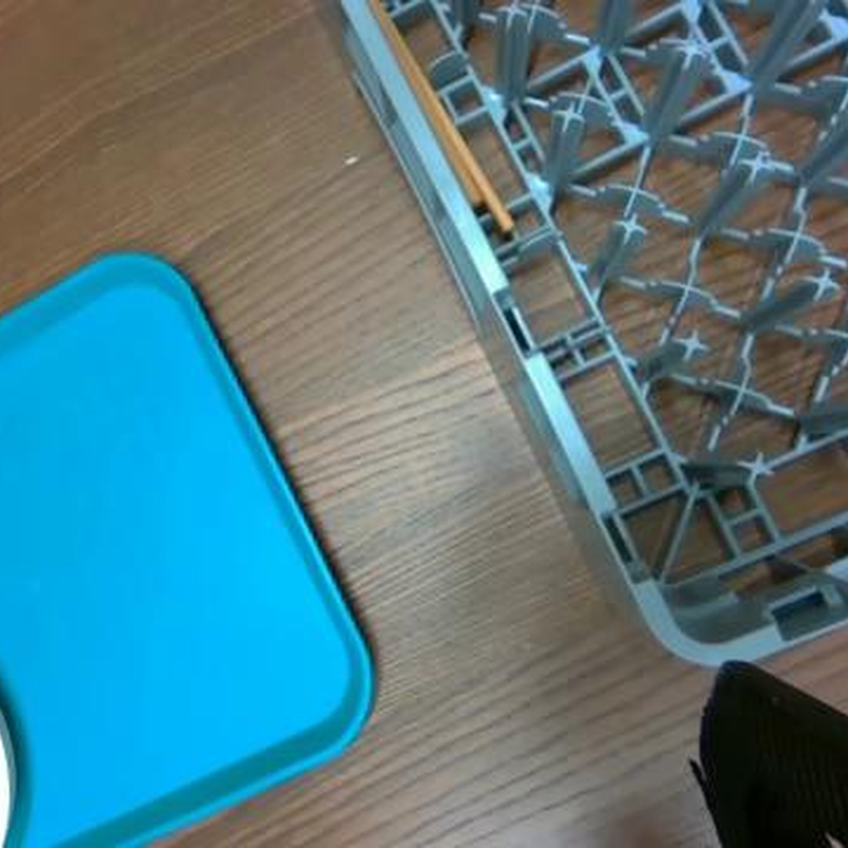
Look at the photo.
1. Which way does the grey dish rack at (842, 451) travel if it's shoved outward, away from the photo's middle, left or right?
right
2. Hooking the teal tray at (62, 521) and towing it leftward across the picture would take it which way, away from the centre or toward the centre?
away from the centre
